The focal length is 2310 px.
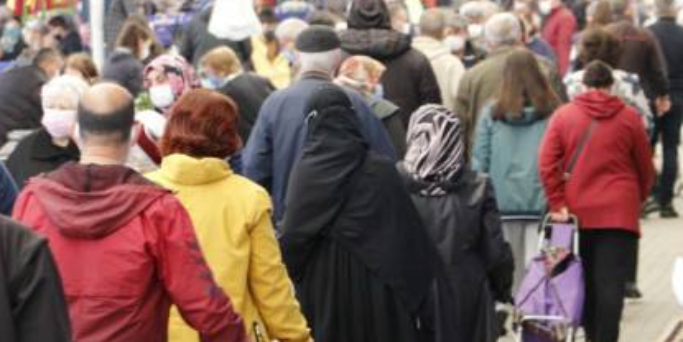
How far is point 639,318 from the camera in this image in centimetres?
1408

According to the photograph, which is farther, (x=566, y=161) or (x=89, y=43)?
(x=89, y=43)

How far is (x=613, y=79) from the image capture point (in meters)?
12.2

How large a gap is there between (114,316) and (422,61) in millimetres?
7494

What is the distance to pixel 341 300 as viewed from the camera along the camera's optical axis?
812 centimetres

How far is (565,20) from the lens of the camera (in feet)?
77.9

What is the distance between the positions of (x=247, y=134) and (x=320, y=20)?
4.57m

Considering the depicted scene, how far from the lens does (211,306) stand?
6.47 m

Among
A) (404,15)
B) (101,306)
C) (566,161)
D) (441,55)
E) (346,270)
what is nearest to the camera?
(101,306)

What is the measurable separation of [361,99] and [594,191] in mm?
2488

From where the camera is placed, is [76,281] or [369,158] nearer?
[76,281]

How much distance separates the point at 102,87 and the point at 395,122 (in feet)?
17.4

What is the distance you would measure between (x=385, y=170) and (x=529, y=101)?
182 inches

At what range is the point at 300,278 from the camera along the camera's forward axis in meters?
8.20

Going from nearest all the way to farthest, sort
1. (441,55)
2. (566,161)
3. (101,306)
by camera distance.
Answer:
1. (101,306)
2. (566,161)
3. (441,55)

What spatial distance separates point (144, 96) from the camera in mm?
12872

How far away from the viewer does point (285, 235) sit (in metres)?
8.15

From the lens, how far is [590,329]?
12.1 meters

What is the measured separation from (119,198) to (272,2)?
20.7m

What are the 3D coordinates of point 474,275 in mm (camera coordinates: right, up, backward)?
(524, -411, -9123)

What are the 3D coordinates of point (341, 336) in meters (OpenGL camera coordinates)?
(0.00, -0.58, -8.12)

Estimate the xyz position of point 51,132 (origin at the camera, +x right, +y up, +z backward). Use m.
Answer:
(-1.26, 0.17, -10.01)

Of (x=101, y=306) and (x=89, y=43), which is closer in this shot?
(x=101, y=306)
